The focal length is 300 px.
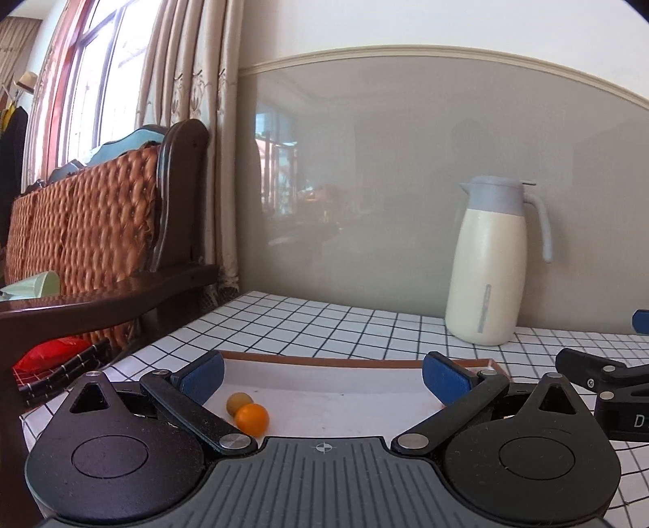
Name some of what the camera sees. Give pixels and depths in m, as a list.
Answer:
- grey lid [496,196]: 0.398 m

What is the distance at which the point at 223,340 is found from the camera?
44.6 centimetres

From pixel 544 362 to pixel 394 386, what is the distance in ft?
0.88

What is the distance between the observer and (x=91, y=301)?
353 millimetres

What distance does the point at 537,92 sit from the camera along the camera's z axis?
41.5cm

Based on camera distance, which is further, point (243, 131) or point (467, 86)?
point (243, 131)

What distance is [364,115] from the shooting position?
0.56 meters

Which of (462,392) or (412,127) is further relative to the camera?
(412,127)

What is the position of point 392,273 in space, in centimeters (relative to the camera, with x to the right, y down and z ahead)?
(13.9, -1.5, 61.1)

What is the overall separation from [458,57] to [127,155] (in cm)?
78.3

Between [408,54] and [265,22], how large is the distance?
15.96 inches

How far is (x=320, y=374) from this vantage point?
1.056 ft

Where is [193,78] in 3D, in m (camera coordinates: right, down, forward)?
(-0.329, -0.505, 0.587)

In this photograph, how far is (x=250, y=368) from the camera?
1.060 feet

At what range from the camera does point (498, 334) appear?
430mm

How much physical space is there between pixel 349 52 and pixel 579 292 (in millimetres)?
715

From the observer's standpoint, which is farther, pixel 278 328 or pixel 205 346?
pixel 278 328

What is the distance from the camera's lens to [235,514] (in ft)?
0.13
